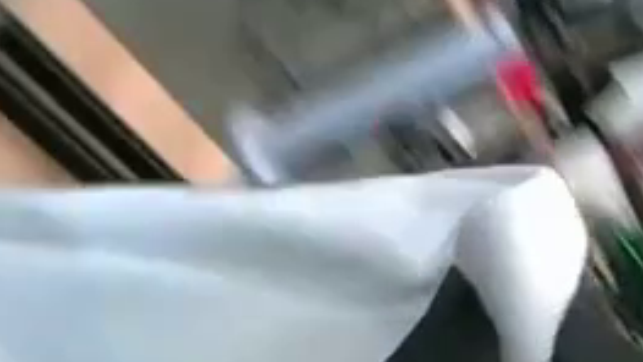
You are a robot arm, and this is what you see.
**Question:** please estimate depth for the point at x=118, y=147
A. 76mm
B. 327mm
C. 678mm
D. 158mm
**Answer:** C. 678mm

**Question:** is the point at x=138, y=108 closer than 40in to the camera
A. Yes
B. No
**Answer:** A. Yes

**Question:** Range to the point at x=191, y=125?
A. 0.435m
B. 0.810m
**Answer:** B. 0.810m

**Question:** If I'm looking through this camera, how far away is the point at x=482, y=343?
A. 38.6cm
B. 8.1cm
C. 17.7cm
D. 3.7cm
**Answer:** B. 8.1cm

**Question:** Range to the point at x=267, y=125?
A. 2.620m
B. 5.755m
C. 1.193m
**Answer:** A. 2.620m

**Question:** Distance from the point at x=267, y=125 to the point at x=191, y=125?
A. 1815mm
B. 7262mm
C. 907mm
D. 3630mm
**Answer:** A. 1815mm

